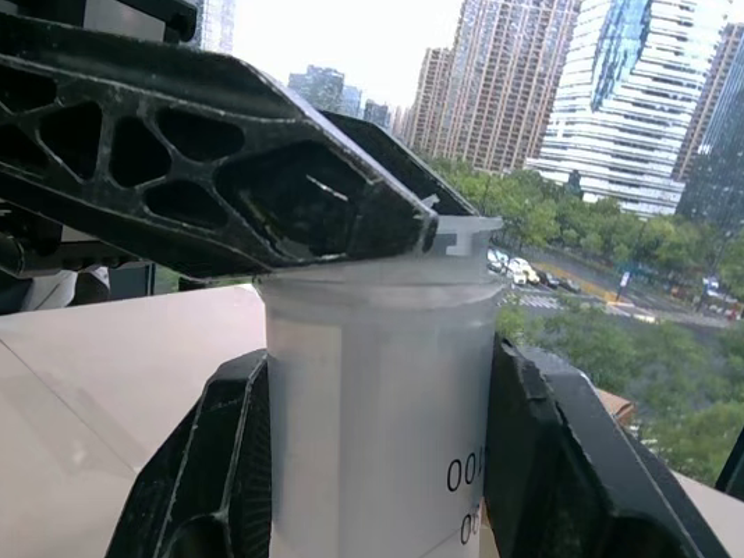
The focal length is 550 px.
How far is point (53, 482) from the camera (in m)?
0.340
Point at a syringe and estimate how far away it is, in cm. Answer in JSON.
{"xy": [381, 345], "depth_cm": 7.8}
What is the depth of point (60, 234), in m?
0.111
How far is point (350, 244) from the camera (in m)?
0.069
